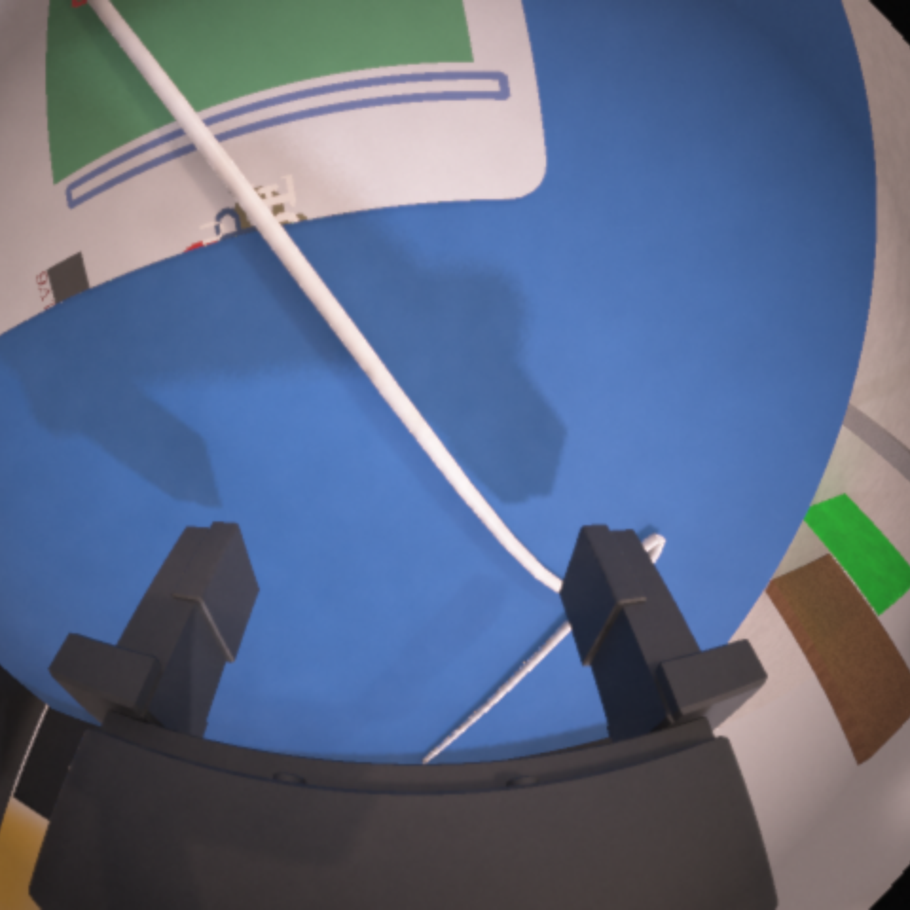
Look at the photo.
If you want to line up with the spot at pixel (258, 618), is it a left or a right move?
Left
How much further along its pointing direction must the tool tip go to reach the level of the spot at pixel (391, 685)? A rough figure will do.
Approximately 1 in
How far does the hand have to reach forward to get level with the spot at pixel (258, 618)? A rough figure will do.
Approximately 1 in
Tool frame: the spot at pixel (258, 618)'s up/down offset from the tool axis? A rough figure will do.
Down: 2 in
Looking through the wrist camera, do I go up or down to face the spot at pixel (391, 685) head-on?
Down
